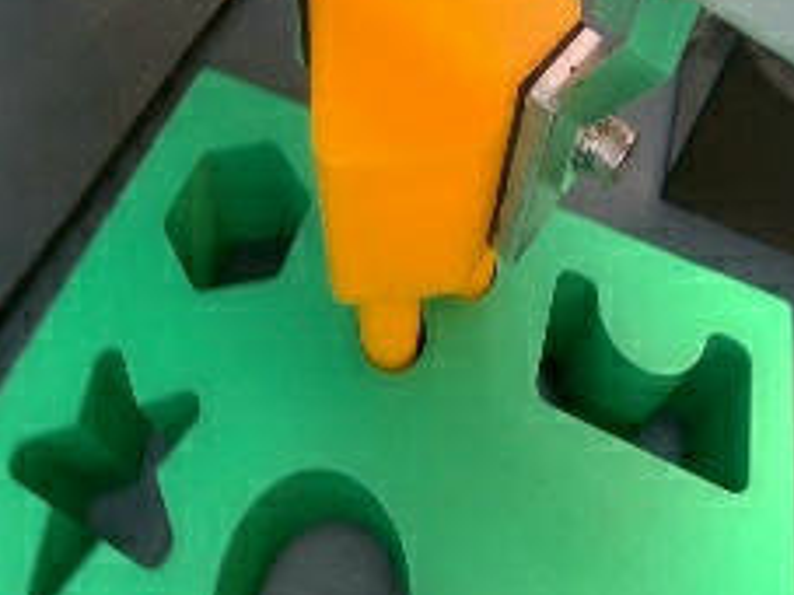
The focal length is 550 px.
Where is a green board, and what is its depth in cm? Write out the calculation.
Pixel: (585, 467)
Edges: (12, 374), (792, 374)
Size in pixels = 792 - 12 = 780 px
Real size ≈ 24.5 cm
Distance = focal length * real size / size in pixels = 550 * 24.5 / 780 = 17.3 cm
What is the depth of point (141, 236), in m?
0.196
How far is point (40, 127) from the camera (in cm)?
25.5
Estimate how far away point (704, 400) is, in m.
0.194
